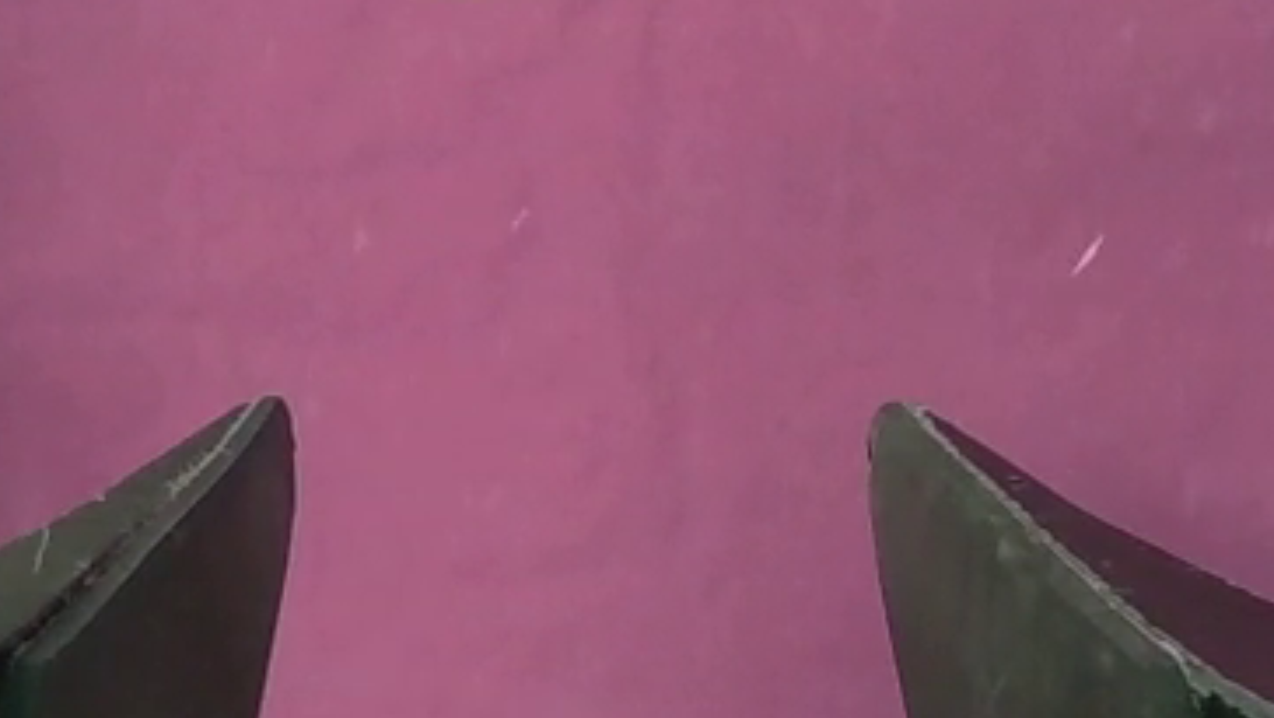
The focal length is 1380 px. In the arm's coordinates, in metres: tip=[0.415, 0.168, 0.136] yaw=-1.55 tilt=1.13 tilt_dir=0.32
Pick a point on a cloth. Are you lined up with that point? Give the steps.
Cloth: pixel (1205, 141)
Going straight down, the gripper lands at: (925, 462)
Gap right in the picture ≈ 0.050 m
Gap up in the picture ≈ 0.052 m
Picture right, in the arm's axes = (cos(yaw), sin(yaw)) = (cos(-1.55), sin(-1.55)) = (0.021, -1.000)
Picture up, in the arm's axes = (-sin(yaw), cos(yaw)) = (1.000, 0.021)
Move = gap right × picture right + gap up × picture up = 0.050 × (0.021, -1.000) + 0.052 × (1.000, 0.021) = (0.053, -0.049) m
Target = tip + move = (0.415, 0.168) + (0.053, -0.049) = (0.468, 0.119) m
Distance to move = √(0.053² + (-0.049)²) = 0.072 m
Lined up (within 0.02 m)? 0.072 ≥ 0.02, so no
